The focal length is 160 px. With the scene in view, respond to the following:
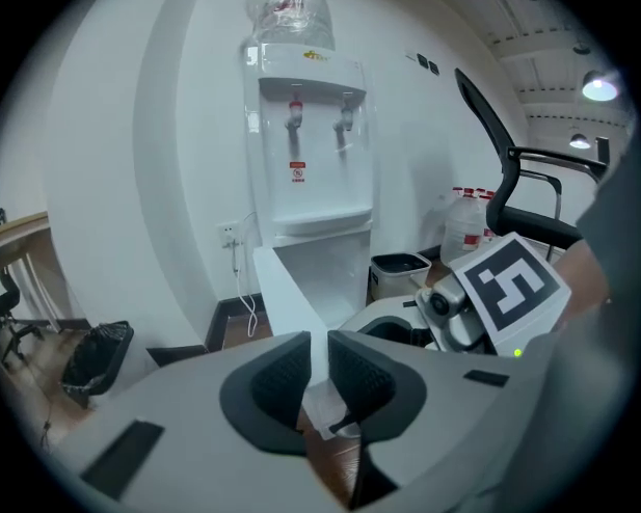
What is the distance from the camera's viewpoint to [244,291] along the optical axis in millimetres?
641

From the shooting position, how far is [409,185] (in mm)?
741

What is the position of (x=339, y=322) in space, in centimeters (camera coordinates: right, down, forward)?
(6.9, 24.3, 55.1)

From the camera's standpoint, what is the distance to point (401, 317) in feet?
0.405

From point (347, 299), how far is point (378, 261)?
295 millimetres

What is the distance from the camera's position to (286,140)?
0.899 ft

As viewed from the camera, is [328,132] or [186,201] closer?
[328,132]

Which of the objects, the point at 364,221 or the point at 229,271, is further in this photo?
the point at 229,271

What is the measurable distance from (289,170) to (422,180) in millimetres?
841

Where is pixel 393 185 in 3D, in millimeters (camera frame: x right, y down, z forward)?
(370, -359, 708)

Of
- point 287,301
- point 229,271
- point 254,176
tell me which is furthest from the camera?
point 229,271

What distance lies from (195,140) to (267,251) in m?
0.525

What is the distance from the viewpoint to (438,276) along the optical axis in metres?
0.829

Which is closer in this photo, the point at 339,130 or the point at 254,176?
the point at 254,176

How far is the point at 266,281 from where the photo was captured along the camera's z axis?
0.614 ft

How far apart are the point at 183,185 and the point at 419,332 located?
28.57 inches

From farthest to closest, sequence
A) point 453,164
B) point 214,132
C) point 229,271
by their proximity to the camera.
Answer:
point 453,164, point 229,271, point 214,132

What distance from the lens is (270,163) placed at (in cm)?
27.3

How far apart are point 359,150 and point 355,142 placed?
21mm

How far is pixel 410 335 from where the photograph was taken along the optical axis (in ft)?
0.372

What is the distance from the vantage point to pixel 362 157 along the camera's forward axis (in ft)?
1.094

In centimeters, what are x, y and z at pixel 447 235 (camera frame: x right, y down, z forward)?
(85.0, -13.6, 88.0)

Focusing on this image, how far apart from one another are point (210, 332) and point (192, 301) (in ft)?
0.439
